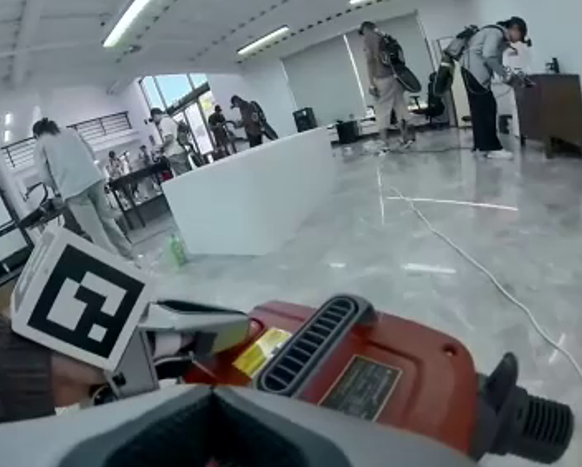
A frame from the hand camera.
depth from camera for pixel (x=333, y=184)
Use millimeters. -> about 2415mm
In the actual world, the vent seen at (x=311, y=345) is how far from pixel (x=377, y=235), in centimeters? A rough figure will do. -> about 128cm
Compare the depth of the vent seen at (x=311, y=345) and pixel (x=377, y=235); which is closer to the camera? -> the vent seen at (x=311, y=345)
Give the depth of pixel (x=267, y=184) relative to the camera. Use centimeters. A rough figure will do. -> about 142cm
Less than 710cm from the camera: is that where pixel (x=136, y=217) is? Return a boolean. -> true
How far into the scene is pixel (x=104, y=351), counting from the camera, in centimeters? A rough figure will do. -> about 10cm
